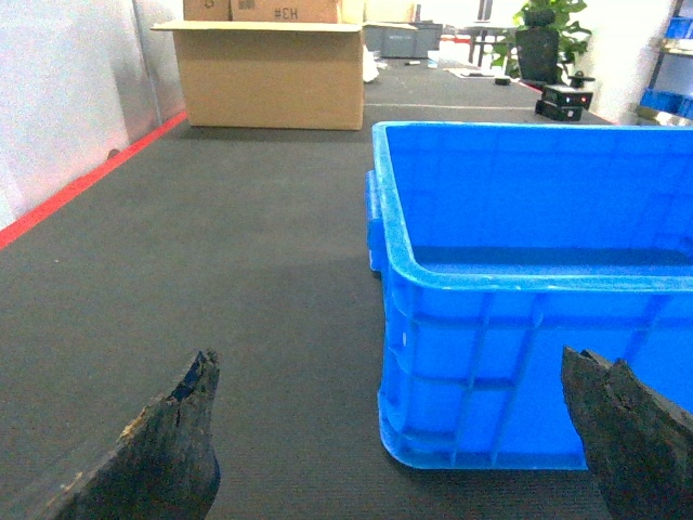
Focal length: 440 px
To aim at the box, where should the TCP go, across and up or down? right by 6.7 cm and down by 12.5 cm
